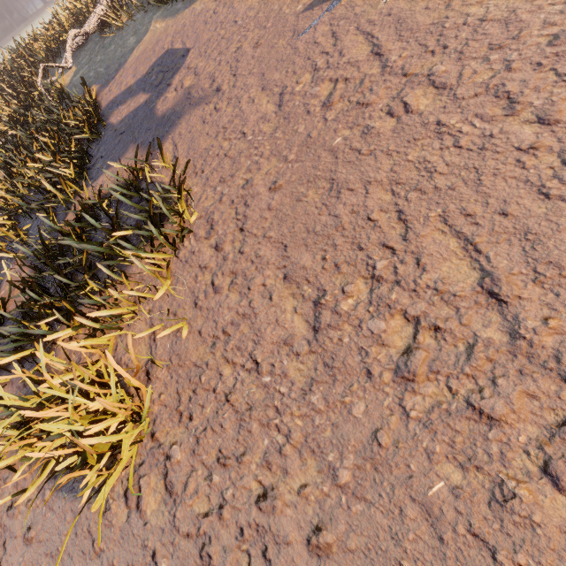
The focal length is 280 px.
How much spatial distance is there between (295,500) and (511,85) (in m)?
6.09

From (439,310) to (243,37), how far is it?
9055 millimetres

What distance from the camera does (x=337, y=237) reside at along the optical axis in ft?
13.9

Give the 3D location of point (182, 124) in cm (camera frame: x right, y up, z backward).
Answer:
(-271, 428, -763)

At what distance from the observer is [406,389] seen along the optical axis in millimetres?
3121

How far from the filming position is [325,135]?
5.18 m

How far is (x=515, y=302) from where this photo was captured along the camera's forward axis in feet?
9.89

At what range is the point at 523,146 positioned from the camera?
3.60 m

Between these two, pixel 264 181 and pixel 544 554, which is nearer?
pixel 544 554

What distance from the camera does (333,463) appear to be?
3.12m

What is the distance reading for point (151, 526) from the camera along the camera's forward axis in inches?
148

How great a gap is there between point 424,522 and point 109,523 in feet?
13.8

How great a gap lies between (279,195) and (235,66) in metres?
4.99

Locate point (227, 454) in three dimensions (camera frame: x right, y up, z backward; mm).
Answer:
(-711, -2200, -3639)

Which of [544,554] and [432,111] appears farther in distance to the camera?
[432,111]

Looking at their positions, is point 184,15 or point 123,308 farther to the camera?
point 184,15

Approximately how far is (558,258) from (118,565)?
662 centimetres

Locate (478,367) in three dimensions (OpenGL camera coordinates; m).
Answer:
(2.02, -0.88, -2.93)

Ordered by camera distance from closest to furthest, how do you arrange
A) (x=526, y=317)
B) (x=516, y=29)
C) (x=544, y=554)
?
(x=544, y=554) < (x=526, y=317) < (x=516, y=29)

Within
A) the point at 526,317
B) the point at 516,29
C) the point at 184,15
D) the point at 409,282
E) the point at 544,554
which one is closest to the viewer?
the point at 544,554

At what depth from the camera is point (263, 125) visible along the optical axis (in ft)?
20.1

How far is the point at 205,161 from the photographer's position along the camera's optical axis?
6.50 meters

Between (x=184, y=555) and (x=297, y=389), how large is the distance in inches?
95.5
